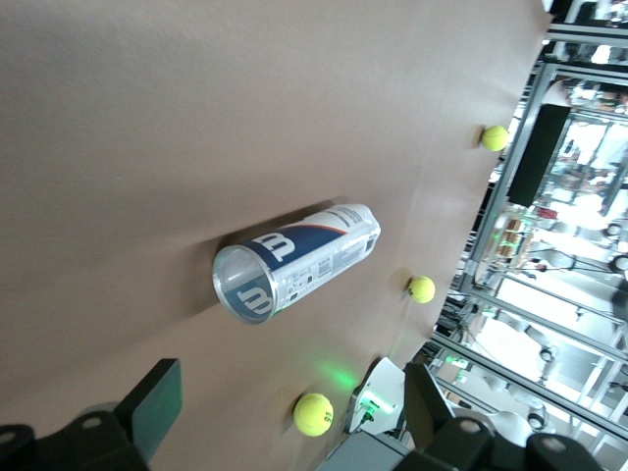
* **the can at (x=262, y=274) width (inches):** 2.7
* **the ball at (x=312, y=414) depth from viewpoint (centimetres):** 62.4
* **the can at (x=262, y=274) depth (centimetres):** 33.1
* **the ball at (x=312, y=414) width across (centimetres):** 6.6
